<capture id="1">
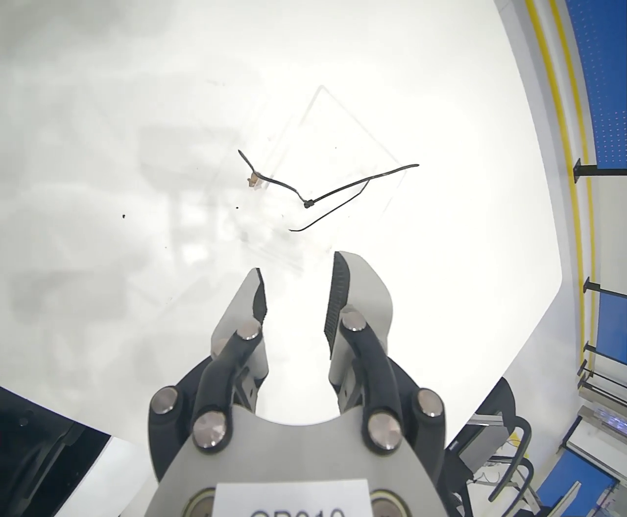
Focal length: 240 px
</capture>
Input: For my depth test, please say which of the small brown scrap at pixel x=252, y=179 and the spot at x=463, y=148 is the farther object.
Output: the spot at x=463, y=148
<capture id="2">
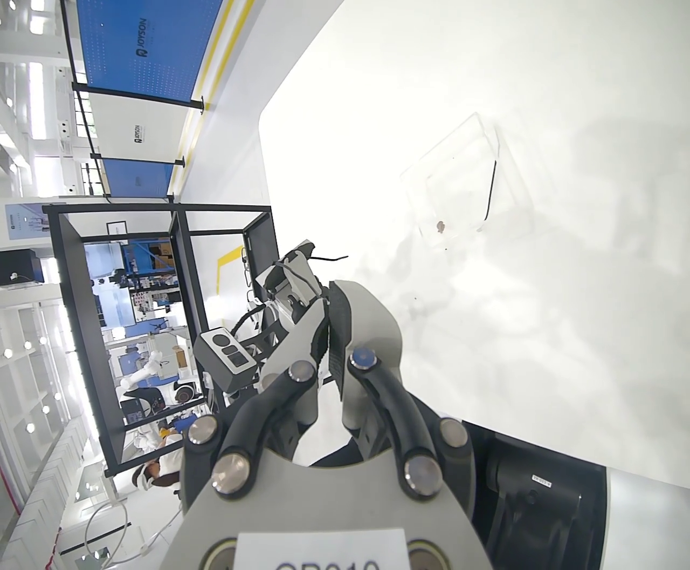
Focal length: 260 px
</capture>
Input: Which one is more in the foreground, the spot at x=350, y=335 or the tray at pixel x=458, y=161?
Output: the spot at x=350, y=335
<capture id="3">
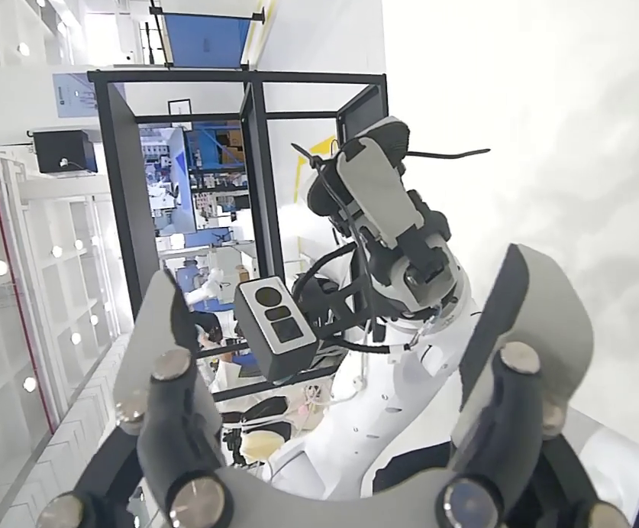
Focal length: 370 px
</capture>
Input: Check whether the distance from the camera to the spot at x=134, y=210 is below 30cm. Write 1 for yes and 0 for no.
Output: 0
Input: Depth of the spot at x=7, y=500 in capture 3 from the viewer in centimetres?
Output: 357.3cm
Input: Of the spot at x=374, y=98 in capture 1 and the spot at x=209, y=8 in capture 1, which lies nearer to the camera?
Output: the spot at x=209, y=8 in capture 1
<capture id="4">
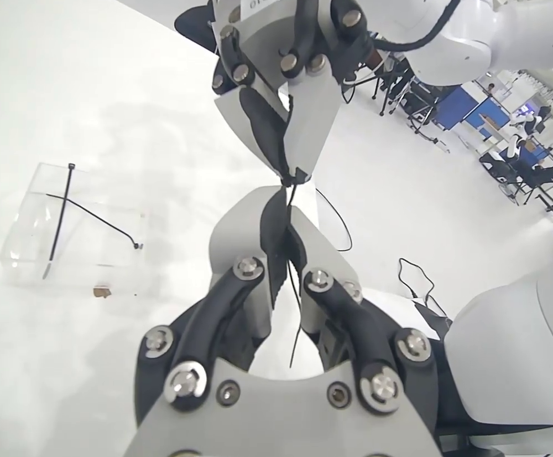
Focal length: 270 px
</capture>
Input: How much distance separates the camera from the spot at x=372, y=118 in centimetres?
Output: 299.5cm
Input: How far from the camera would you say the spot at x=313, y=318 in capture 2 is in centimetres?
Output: 11.1cm
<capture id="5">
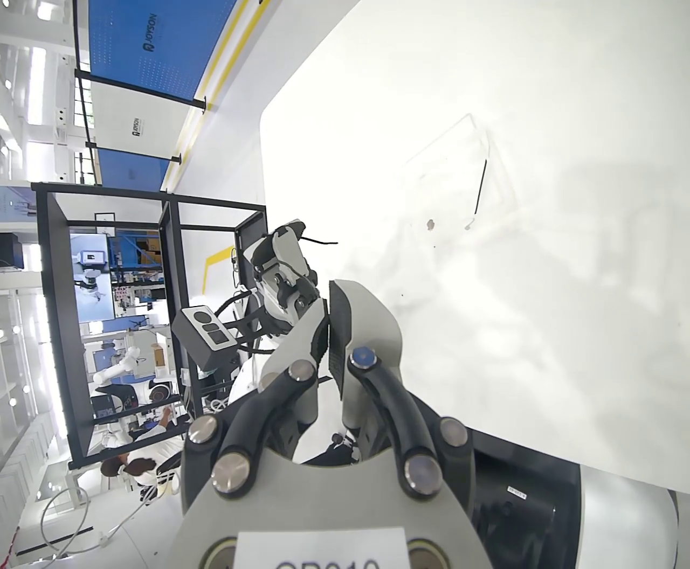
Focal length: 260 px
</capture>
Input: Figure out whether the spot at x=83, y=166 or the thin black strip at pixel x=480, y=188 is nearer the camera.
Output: the thin black strip at pixel x=480, y=188
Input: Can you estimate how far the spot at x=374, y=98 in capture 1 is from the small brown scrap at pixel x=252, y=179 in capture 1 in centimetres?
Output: 13.8cm
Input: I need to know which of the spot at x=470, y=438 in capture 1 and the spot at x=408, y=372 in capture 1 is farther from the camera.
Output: the spot at x=470, y=438 in capture 1
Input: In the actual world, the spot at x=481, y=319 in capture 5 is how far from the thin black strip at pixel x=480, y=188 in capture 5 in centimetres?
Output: 14.1cm
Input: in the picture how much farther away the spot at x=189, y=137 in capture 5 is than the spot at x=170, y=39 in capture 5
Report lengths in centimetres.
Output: 122.0cm
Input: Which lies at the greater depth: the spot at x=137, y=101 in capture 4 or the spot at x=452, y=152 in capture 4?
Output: the spot at x=452, y=152 in capture 4
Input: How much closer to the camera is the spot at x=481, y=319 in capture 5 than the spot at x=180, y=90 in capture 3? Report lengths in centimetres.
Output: 304.4cm
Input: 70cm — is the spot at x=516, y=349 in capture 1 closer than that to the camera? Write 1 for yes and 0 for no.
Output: 1
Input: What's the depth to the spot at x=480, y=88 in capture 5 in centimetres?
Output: 25.3cm
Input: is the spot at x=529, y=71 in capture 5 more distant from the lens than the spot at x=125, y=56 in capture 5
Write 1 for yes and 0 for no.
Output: 0
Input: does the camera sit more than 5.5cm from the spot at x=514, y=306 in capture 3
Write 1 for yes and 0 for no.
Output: 1
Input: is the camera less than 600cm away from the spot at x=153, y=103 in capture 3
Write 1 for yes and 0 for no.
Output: 1
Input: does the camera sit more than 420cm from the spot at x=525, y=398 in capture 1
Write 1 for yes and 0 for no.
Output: 0
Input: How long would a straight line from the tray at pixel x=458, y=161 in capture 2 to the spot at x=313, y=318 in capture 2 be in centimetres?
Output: 26.1cm
